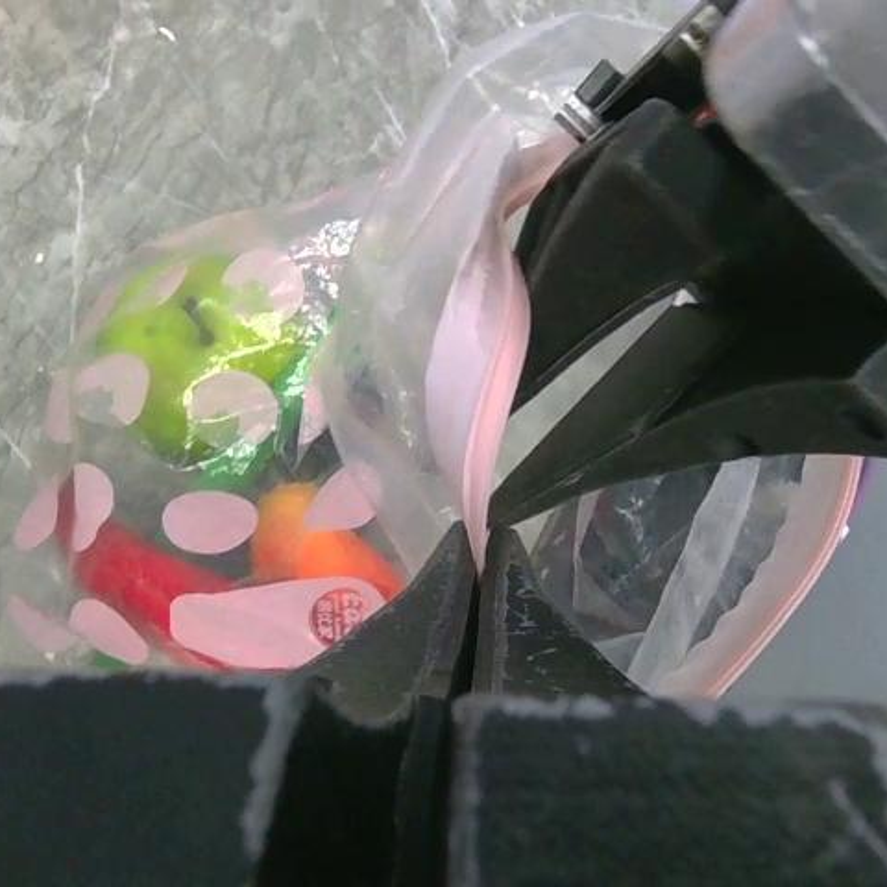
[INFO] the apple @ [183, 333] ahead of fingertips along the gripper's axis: 11.2 cm.
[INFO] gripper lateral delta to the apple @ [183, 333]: Left 10.6 cm.
